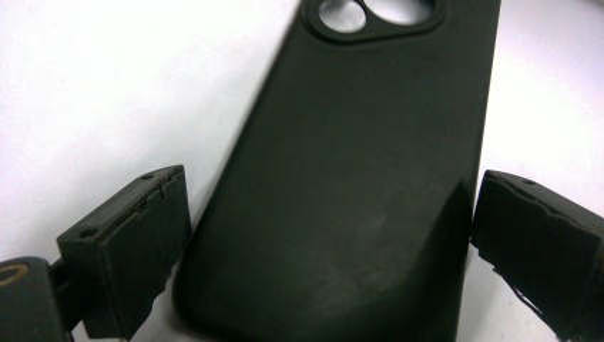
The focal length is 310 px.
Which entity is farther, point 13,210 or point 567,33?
point 567,33

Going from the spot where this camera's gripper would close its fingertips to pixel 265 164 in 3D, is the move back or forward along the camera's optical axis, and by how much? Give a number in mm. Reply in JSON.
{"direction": "back", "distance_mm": 21}

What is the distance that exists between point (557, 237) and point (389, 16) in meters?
0.10

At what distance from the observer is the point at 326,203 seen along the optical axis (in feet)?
0.29

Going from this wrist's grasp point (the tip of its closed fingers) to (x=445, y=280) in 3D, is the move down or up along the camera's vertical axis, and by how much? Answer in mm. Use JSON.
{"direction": "down", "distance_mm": 23}

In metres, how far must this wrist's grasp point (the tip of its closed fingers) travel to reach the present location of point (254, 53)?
0.06

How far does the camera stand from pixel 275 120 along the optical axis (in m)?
0.10

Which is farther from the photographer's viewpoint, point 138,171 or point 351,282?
point 138,171

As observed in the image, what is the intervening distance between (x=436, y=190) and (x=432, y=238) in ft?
0.05

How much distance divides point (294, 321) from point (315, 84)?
0.235ft

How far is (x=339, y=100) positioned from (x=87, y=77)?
0.300ft

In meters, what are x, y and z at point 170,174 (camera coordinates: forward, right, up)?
(0.079, -0.034, -0.001)

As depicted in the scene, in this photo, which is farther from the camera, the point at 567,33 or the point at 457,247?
the point at 567,33

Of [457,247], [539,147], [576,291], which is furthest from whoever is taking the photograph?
[539,147]

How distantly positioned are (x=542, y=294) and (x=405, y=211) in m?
0.04

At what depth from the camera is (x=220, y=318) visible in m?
0.07

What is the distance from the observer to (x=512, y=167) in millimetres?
108

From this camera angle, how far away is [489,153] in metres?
0.11

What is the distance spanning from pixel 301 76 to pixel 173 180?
5.4cm

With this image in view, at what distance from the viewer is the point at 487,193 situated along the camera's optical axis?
80 mm

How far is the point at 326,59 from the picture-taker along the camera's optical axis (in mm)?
108

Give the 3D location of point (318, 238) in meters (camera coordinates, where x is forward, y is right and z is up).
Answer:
(0.085, 0.004, -0.018)

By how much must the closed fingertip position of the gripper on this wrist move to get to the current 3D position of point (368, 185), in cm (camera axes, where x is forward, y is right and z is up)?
(-2.3, 1.0, 0.3)

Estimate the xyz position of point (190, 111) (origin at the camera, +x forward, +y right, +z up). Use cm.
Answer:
(10.9, -4.0, 2.1)

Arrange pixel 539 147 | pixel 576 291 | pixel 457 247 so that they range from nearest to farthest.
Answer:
pixel 576 291 < pixel 457 247 < pixel 539 147

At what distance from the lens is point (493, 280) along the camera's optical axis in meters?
0.10

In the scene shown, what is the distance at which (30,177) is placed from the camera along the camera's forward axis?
0.10 meters
